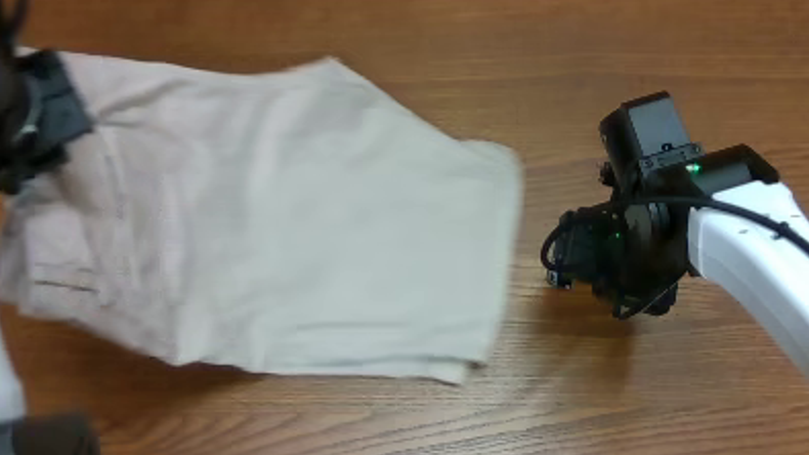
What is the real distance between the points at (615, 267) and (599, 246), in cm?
2.9
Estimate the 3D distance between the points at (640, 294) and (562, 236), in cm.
8.3
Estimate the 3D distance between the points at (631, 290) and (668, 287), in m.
0.035
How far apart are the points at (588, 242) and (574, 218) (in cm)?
2.5
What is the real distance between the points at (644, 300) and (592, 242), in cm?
6.6
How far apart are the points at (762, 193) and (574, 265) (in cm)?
21.3
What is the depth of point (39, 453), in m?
0.447
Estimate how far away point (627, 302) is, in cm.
80.7
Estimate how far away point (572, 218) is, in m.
0.808
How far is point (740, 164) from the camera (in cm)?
62.7
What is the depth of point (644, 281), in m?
0.772
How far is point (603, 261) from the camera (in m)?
0.784
